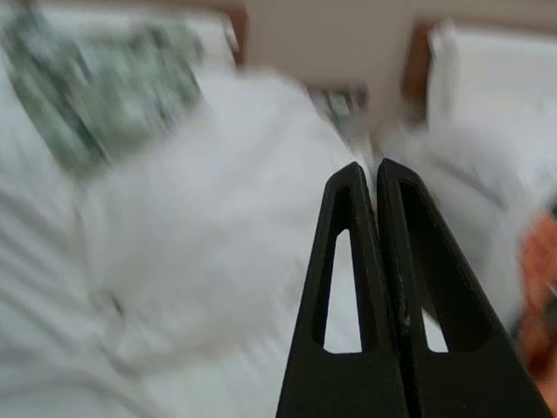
- Compute the depth of the spot at pixel x=549, y=142 in camera coordinates.
- Approximately 1.82 meters.
- the spot at pixel x=504, y=31 or the spot at pixel x=231, y=283 nearer to camera
- The spot at pixel x=231, y=283.
- Looking at this photo, what's the depth of the spot at pixel x=211, y=107?
- Approximately 1.10 meters.
- how far away is the spot at pixel x=213, y=368 from the camera in this shot
- Approximately 0.97 meters.
- please estimate depth for the spot at pixel x=453, y=15
- Approximately 2.15 meters.
- For this image, determine the depth of the spot at pixel x=535, y=60.
- Approximately 2.20 meters.
- Roughly how far is the spot at pixel x=549, y=142 from the spot at pixel x=453, y=15 in the actual scene?
- Approximately 0.66 meters.
